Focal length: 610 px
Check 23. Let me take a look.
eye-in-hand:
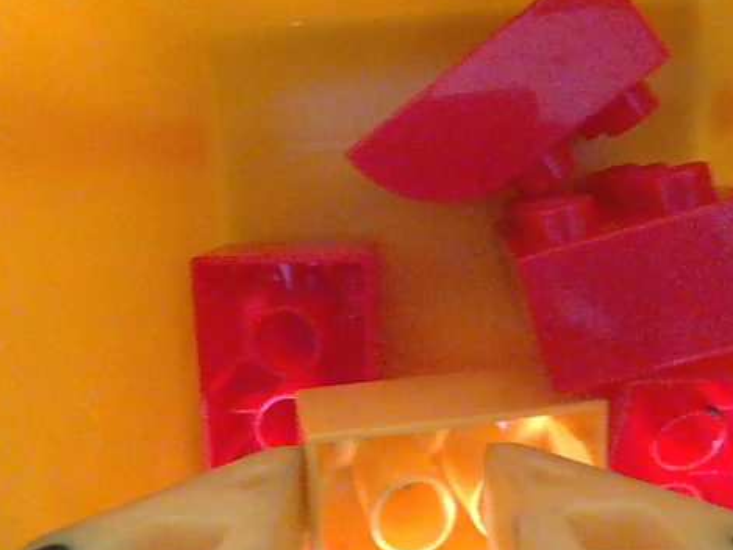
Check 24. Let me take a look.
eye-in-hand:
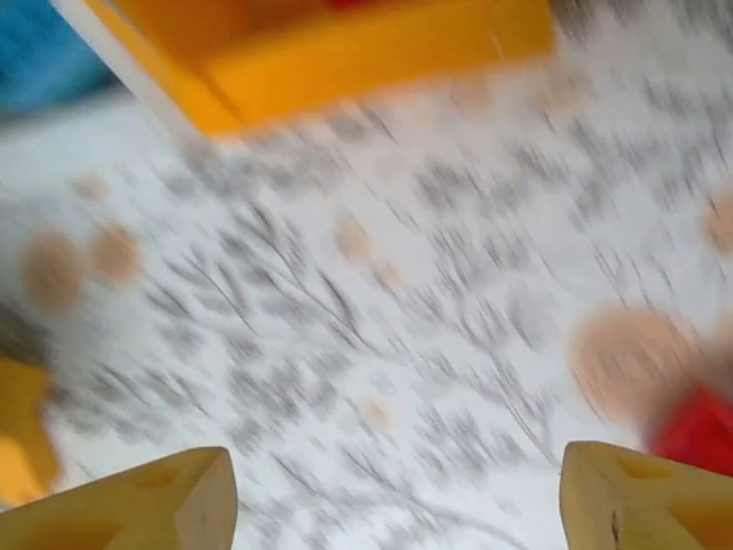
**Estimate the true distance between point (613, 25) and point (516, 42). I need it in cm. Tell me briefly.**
~4.7 cm

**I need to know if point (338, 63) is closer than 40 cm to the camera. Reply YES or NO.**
YES.

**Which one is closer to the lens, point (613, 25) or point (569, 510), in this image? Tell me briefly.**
Going with point (569, 510).

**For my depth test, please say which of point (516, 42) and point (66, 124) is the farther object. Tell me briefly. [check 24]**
Point (66, 124) is the farther one.

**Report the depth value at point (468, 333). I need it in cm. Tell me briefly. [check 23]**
Its depth is about 12.6 cm.

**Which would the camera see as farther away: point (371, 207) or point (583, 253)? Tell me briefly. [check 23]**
Probably point (371, 207).

